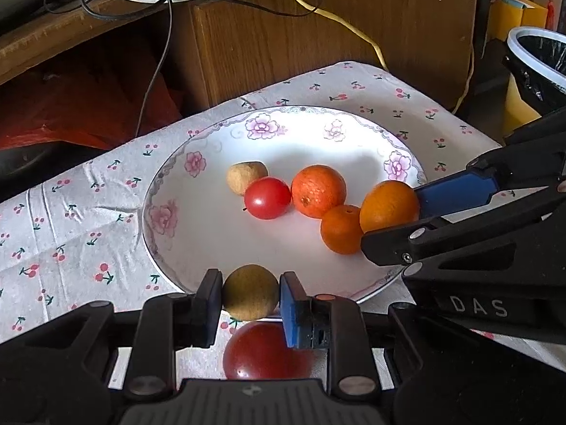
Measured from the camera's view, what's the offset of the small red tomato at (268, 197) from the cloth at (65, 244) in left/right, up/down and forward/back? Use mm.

155 mm to the right, 38 mm up, 24 mm back

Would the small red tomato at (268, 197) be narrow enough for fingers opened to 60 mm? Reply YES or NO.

YES

